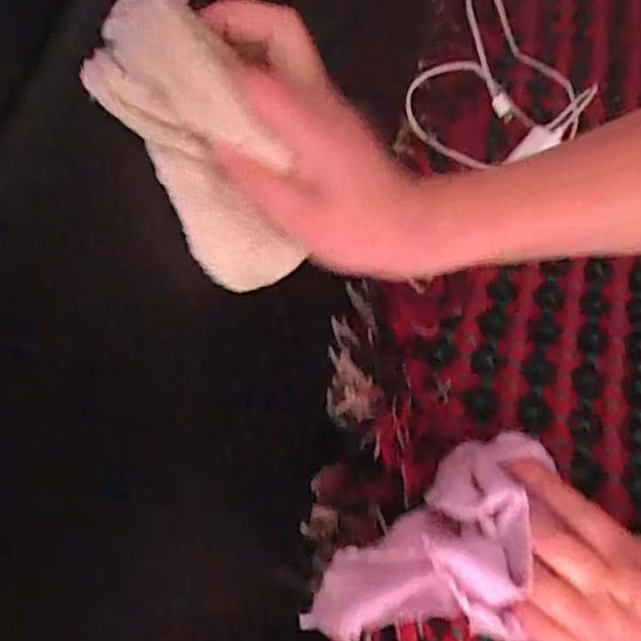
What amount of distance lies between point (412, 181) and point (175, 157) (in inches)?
4.73

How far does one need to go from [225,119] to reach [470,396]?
27.4 centimetres

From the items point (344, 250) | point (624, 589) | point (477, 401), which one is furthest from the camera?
point (477, 401)

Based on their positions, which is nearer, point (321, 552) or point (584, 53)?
point (321, 552)

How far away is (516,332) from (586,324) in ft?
0.177

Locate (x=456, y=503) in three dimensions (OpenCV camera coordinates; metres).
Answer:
(0.084, 0.113, 0.389)

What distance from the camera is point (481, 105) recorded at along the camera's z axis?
1.922 ft

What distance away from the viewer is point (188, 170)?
294 mm

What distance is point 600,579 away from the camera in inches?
14.33

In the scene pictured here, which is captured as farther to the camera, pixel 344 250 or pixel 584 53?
pixel 584 53

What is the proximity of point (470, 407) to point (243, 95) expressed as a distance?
0.278 meters

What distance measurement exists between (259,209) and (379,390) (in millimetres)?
177

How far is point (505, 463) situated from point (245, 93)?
0.911 ft

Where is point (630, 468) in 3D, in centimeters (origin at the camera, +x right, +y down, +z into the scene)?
(21.3, 10.1, 43.5)

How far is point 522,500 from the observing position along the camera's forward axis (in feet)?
1.235

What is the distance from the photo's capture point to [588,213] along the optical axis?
1.038 ft

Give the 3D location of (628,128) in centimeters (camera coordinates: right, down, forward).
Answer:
(15.3, -9.5, 31.4)

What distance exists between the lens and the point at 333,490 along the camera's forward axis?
42.2 centimetres

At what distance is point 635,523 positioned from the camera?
1.370ft

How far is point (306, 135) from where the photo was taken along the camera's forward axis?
0.970 ft

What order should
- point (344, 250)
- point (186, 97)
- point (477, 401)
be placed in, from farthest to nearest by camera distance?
point (477, 401), point (344, 250), point (186, 97)

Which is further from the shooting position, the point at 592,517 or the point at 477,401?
the point at 477,401

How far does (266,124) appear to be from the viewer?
29.1 centimetres
